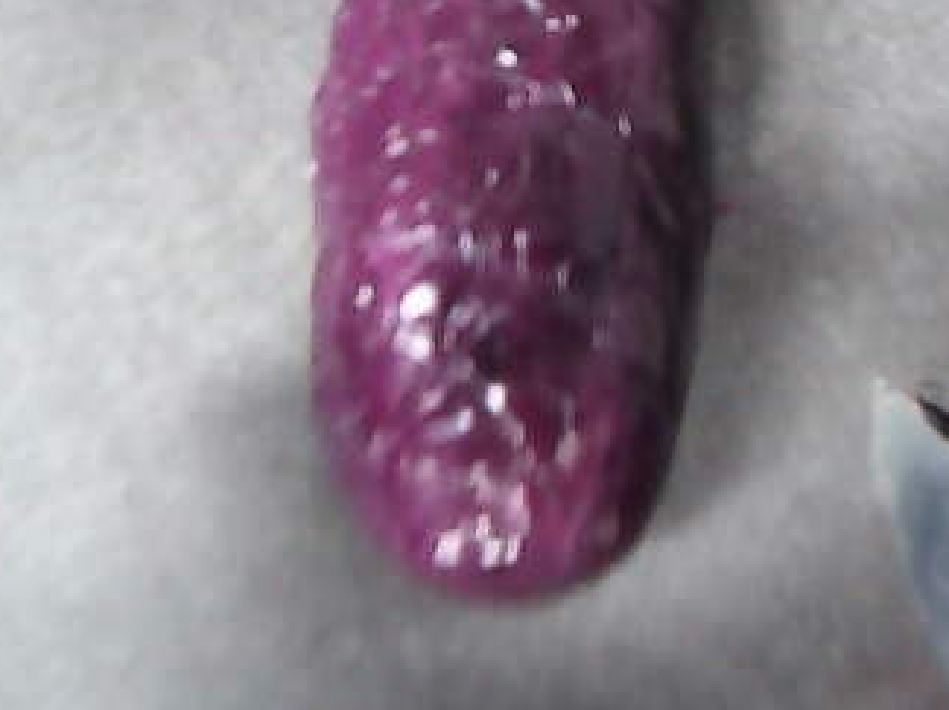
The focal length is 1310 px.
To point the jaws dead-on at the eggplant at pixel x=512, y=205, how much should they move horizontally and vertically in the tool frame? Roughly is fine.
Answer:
0.01 meters to the right / 0.02 meters up.
